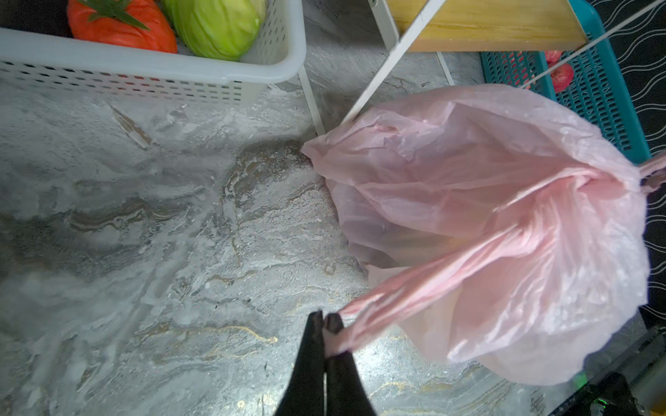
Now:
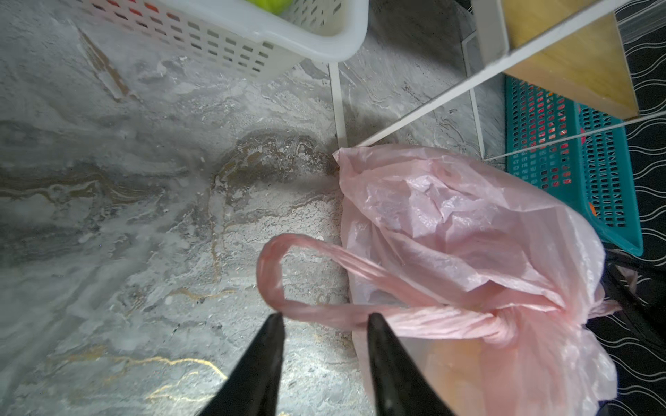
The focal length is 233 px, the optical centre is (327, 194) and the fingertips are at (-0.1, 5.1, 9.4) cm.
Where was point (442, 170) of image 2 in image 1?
[387, 127]
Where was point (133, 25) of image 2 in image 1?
[145, 93]
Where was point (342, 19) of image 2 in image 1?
[287, 45]
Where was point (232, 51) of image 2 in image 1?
[215, 91]
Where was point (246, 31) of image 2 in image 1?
[216, 79]
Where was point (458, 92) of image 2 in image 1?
[386, 70]
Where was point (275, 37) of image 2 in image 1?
[237, 77]
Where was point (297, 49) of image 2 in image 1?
[256, 80]
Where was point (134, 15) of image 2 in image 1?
[144, 87]
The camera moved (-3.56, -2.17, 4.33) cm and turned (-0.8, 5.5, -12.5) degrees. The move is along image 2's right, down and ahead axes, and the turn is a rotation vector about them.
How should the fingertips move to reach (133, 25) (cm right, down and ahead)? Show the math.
In image 1: (145, 93)
Lens distortion: small, but non-square pixels can throw off triangulation
Estimated depth ≈ 15.7 cm
Right of the camera ≈ -13.1 cm
Down from the camera ≈ -10.7 cm
From the fingertips = (right, down, depth) − fingertips = (-13.1, -10.7, 15.7) − (-0.1, 5.1, 9.4) = (-13.0, -15.8, 6.3) cm
If I closed now, would that point be between the fingertips? no
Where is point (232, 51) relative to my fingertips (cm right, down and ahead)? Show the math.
In image 1: (215, 91)
Lens distortion: small, but non-square pixels can throw off triangulation
Estimated depth ≈ 16.4 cm
Right of the camera ≈ -6.6 cm
Down from the camera ≈ -9.4 cm
From the fingertips = (right, down, depth) − fingertips = (-6.6, -9.4, 16.4) − (-0.1, 5.1, 9.4) = (-6.5, -14.5, 7.0) cm
If I closed now, would that point be between the fingertips? no
